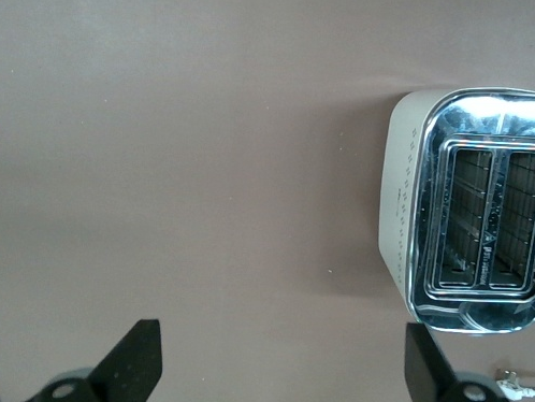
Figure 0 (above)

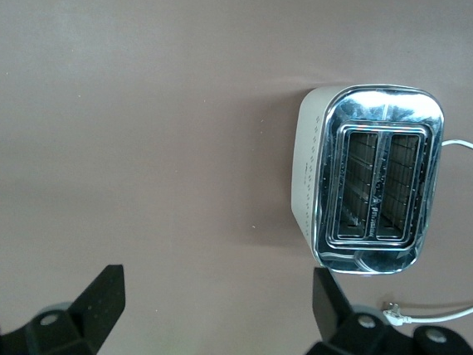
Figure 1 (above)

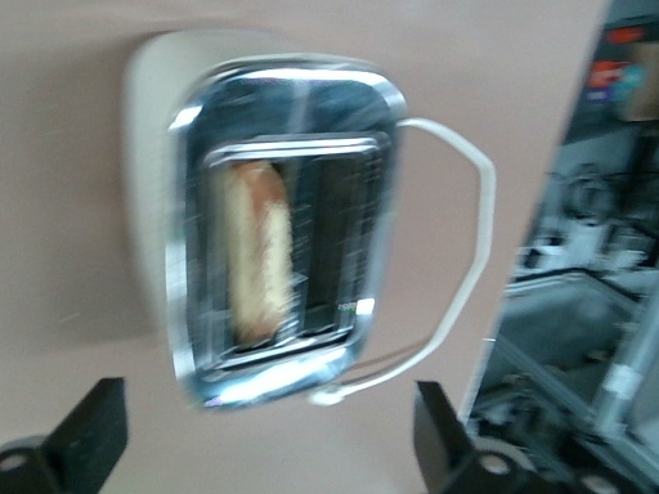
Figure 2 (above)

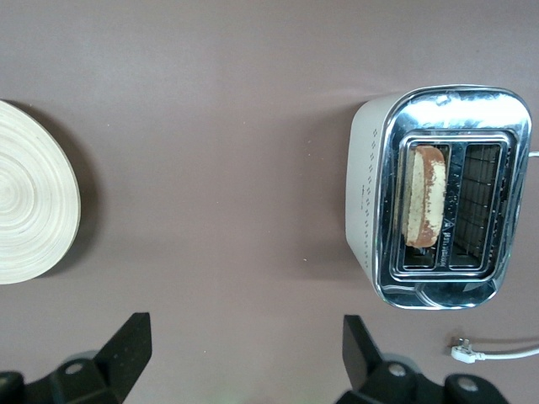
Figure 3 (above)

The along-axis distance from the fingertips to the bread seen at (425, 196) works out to eighteen centimetres.
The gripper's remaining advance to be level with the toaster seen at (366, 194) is twenty-three centimetres.
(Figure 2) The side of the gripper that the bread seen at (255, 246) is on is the left.
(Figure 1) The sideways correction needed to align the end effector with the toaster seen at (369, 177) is eighteen centimetres right.
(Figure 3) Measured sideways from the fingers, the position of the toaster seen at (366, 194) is thirteen centimetres right.
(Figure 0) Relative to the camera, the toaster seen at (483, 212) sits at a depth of forty-one centimetres.
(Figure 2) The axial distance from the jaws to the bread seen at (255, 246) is fourteen centimetres.
